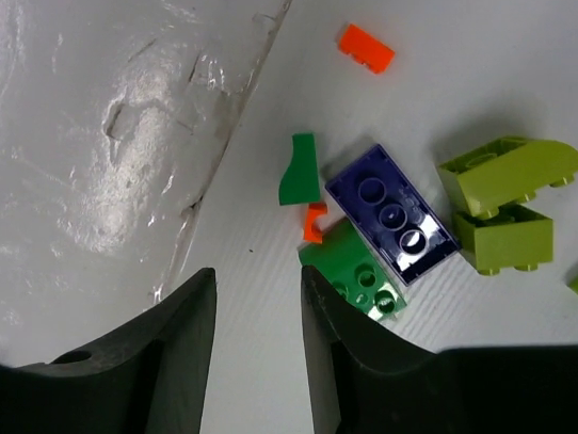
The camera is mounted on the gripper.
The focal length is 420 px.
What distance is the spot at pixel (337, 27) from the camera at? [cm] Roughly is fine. 19
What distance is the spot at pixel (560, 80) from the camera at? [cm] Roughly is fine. 19
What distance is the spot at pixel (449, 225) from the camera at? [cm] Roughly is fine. 21
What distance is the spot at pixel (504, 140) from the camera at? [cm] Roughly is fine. 19
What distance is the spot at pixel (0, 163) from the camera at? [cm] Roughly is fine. 21
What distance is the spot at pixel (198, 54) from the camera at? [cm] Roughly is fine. 19
